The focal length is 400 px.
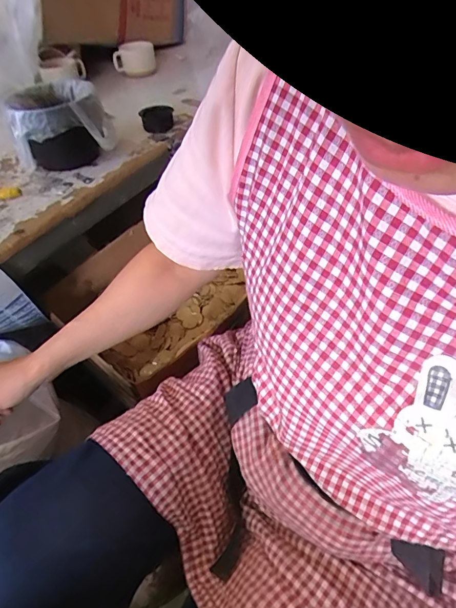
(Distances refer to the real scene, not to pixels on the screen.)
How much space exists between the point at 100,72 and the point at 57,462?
1.00m

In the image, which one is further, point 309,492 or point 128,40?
point 128,40

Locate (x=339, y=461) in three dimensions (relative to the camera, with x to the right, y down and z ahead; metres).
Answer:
(0.087, 0.123, 0.316)

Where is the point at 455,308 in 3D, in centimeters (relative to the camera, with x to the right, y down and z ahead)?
(11.4, 0.2, 20.3)

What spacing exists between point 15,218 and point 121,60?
0.68m

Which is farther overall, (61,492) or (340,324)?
(61,492)

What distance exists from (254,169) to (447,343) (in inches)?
6.55

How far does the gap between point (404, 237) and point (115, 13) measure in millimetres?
1166

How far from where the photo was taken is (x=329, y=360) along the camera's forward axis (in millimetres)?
265

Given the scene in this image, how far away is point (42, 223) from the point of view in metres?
0.60

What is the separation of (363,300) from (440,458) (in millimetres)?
96

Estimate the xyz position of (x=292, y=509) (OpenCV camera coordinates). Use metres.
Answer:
(0.058, 0.186, 0.365)

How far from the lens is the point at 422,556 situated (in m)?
0.33

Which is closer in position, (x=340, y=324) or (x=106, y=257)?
(x=340, y=324)

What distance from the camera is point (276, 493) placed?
0.38 m

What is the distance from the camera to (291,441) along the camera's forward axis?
32.8 centimetres

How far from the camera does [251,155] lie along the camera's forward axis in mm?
281

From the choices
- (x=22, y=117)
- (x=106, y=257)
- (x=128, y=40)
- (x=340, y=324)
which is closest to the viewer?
(x=340, y=324)

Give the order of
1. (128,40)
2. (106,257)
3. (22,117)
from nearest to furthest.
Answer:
(22,117)
(106,257)
(128,40)

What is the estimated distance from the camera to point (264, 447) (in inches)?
15.80

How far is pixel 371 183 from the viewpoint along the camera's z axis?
20.6 centimetres

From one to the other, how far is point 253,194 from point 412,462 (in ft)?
0.65

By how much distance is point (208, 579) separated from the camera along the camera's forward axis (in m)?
0.41
